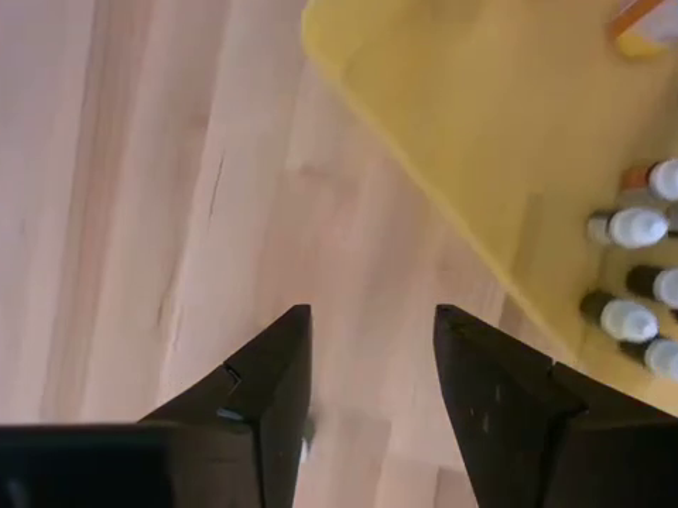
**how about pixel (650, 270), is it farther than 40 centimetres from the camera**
No.

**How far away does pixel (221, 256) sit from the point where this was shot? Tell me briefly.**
Looking through the camera, pixel (221, 256) is about 25.6 centimetres away.

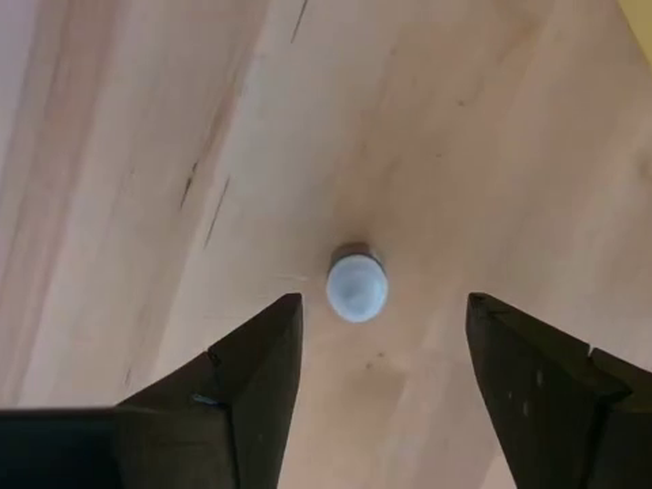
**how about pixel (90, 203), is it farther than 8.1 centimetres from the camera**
Yes.

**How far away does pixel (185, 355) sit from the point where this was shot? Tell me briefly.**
Looking through the camera, pixel (185, 355) is about 16.6 centimetres away.

